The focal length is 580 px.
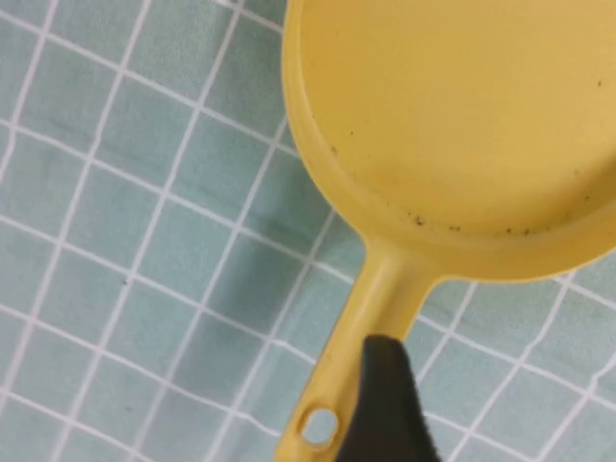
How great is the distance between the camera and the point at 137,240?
0.300 m

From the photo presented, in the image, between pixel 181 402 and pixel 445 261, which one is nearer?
pixel 445 261

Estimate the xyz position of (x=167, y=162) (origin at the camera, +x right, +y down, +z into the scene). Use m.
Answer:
(-0.068, -0.040, 0.290)

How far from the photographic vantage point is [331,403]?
25.4cm

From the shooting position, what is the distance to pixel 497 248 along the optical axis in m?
0.281

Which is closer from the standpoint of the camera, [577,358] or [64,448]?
[577,358]

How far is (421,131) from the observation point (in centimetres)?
27.9

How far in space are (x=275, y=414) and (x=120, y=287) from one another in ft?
0.351

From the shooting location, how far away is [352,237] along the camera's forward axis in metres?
0.291

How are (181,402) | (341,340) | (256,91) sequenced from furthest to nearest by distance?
1. (181,402)
2. (256,91)
3. (341,340)

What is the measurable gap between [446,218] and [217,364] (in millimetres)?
142

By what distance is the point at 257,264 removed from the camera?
298mm

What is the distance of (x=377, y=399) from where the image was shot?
8.6 cm

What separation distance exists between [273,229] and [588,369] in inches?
6.90

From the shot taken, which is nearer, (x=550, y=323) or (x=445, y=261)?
(x=445, y=261)

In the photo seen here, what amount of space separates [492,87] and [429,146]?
3.8 cm

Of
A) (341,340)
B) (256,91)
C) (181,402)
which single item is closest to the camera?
(341,340)

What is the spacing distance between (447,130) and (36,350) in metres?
0.244

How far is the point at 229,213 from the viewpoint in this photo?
0.961 feet

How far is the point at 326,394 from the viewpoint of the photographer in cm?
25.3

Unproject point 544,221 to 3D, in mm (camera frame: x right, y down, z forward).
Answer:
(115, -11, 283)

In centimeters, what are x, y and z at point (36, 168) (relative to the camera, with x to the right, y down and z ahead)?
(-13.5, -3.8, 29.6)

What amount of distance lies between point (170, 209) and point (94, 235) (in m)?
0.043
